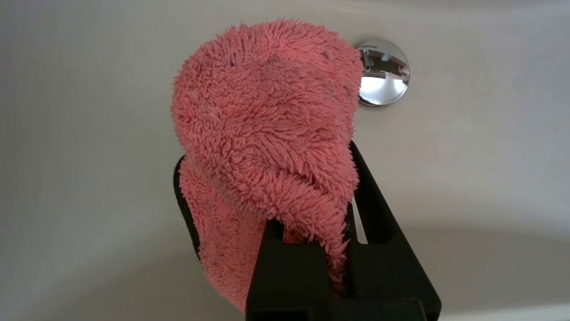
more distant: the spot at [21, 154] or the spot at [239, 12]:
the spot at [239, 12]
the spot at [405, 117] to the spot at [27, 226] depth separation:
14.0 centimeters
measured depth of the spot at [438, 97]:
36.0 centimeters
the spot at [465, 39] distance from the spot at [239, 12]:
24.5 centimeters
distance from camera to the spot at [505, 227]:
33.2 centimeters
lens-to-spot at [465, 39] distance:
35.9 centimeters
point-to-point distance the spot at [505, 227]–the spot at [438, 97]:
15.0 centimeters
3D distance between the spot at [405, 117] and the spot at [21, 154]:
33.5 centimeters
